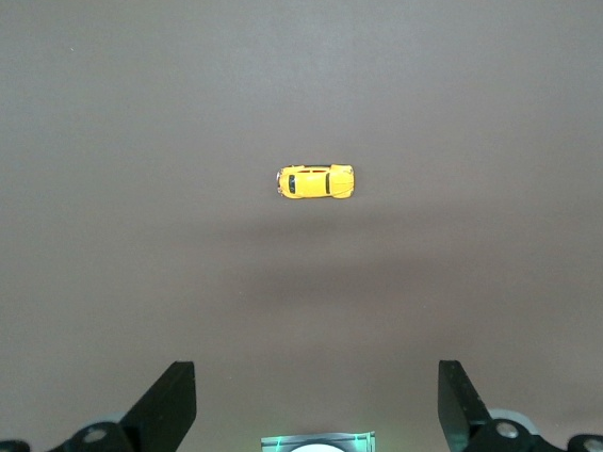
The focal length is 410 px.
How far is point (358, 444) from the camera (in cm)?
71.4
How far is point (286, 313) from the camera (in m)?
0.651
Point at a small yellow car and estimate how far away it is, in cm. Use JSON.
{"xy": [313, 180], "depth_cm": 57.3}
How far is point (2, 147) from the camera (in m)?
0.576
